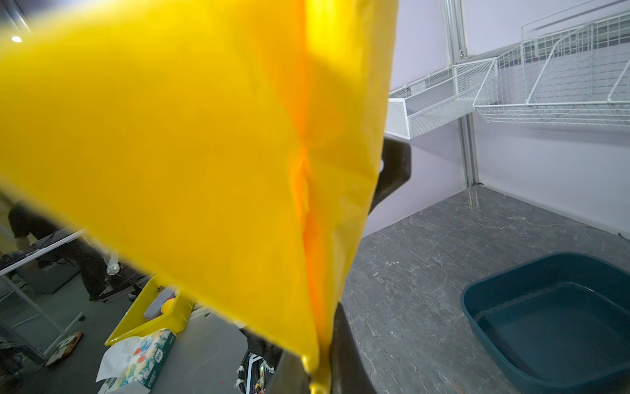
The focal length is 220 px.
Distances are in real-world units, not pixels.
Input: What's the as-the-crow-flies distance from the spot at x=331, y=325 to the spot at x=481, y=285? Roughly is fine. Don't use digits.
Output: Four hundred seventy-one millimetres
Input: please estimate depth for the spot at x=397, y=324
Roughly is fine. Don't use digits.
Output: Four hundred seventy-four millimetres
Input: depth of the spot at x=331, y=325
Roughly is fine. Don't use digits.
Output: Seventy-six millimetres
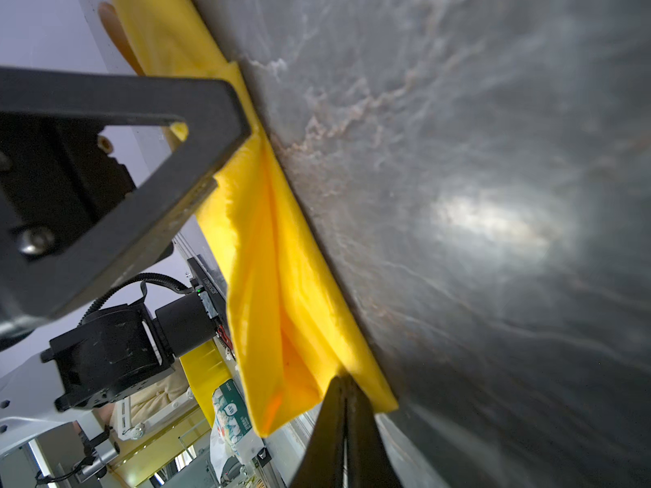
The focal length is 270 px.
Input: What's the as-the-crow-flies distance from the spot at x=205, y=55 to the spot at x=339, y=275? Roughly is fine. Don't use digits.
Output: Seventy-seven millimetres
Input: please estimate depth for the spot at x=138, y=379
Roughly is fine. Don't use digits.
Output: Three hundred fourteen millimetres
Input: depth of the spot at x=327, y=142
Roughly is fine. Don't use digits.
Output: Sixty-four millimetres
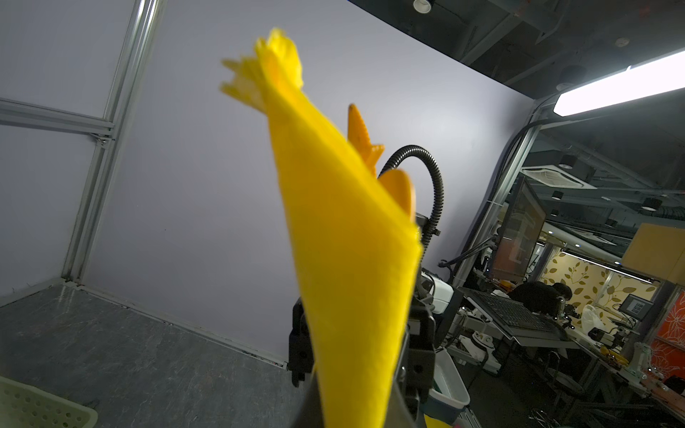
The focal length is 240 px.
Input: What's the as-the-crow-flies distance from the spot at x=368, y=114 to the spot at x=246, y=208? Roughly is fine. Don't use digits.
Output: Four hundred twenty-two millimetres
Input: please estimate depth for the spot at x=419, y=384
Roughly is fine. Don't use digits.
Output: One hundred sixty-four millimetres
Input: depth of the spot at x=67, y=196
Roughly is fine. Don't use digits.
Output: Five hundred ninety-six millimetres
